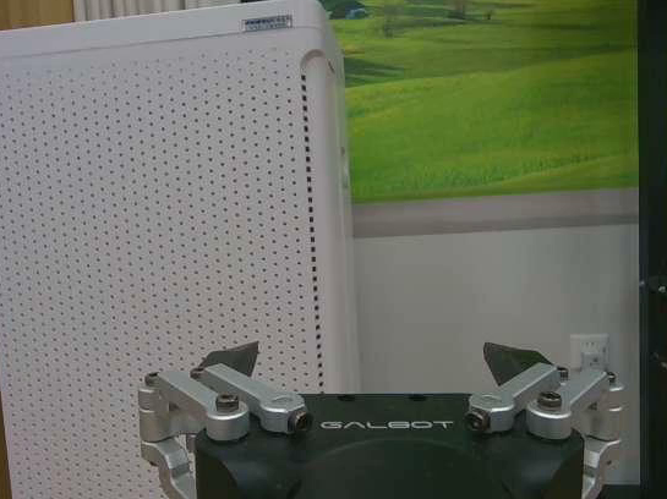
What's the z-distance of the purifier at (149, 259) from the camera? Measure in centimeters. Number only.
71.3
What's the depth to the spot at pixel (247, 110)? Measure in centimeters. Number only.
66.8
Where along the depth axis is the spot at pixel (659, 376), counting from the camera? Measure in centimeters. Number only.
97.2
Please identify which of the spot at pixel (452, 296) and the spot at pixel (234, 280) is nearest the camera.
spot at pixel (234, 280)
Next: the spot at pixel (163, 338) or the spot at pixel (573, 144), which is closer to the camera?
spot at pixel (163, 338)
Estimate how far from the lens the spot at pixel (531, 20) is. Measure in centimeters. Number only.
107.2
